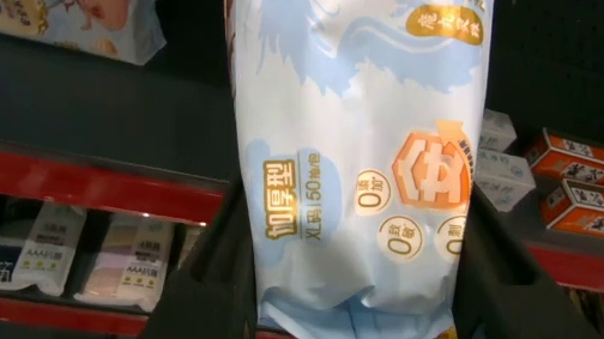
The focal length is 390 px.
Prompt: Who's closer to the camera, the surface at [49, 182] or the surface at [179, 42]?
Response: the surface at [49, 182]

Prompt: More than 80 cm between the camera and the surface at [5, 162]?
Response: no

Prompt: What's the camera depth reading for the surface at [132, 134] in cm?
Response: ~37.8 cm

Prompt: Is the surface at [192, 210] nearer to the point the photo was taken from than the surface at [185, 4]?
Response: yes

Prompt: Can you estimate how far the surface at [192, 210] is from the surface at [185, 4] in cm?
Response: ~28.9 cm

